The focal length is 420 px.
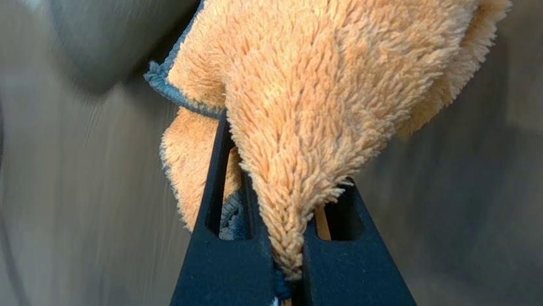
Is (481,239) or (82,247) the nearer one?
(481,239)

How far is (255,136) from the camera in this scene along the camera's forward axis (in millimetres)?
90

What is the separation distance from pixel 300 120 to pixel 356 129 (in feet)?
0.040

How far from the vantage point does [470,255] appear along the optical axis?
214 millimetres

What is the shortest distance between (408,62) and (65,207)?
23.68 inches

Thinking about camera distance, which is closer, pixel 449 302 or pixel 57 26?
pixel 449 302

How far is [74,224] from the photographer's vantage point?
57.3 centimetres

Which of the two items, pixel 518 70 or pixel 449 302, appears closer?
pixel 518 70

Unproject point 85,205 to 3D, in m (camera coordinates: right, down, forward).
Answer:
(-0.247, 0.070, 0.535)

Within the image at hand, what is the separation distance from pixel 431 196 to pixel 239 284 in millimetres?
168

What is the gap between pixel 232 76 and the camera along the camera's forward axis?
0.320ft

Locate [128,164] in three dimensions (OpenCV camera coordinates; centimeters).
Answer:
(-15.2, 1.2, 43.2)

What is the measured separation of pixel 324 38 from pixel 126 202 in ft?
1.347

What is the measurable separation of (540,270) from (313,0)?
173mm

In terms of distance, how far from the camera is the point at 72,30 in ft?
0.853

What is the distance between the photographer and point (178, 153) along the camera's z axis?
132 millimetres

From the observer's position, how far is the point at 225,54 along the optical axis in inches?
4.07

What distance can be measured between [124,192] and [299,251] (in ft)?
1.319

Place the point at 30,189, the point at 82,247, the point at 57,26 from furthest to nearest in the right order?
1. the point at 30,189
2. the point at 82,247
3. the point at 57,26

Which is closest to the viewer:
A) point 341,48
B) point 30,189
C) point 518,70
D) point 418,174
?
point 341,48

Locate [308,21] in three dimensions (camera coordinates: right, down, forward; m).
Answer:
(0.008, -0.029, 0.090)

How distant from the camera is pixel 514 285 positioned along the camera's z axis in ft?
0.668

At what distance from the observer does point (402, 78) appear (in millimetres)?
91
